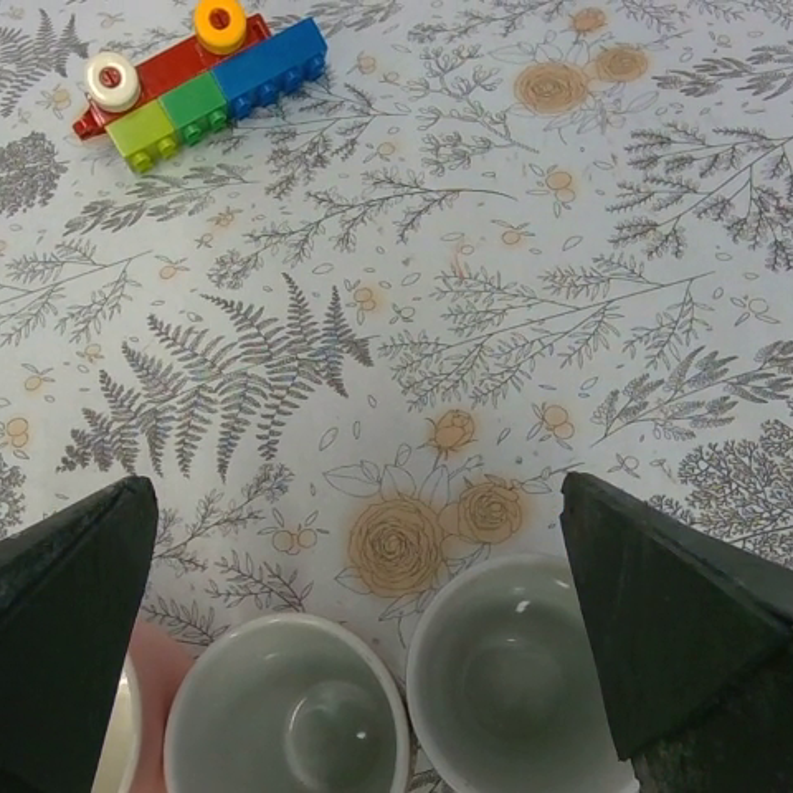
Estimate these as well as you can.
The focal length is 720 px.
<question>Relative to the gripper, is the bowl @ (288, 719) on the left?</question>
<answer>yes</answer>
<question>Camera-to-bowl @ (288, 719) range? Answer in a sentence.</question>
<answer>The distance from the camera to the bowl @ (288, 719) is 0.275 metres.</answer>
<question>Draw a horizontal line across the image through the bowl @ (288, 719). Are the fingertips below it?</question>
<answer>No.</answer>
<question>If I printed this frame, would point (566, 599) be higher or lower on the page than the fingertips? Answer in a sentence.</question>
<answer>Point (566, 599) is lower in the frame.</answer>
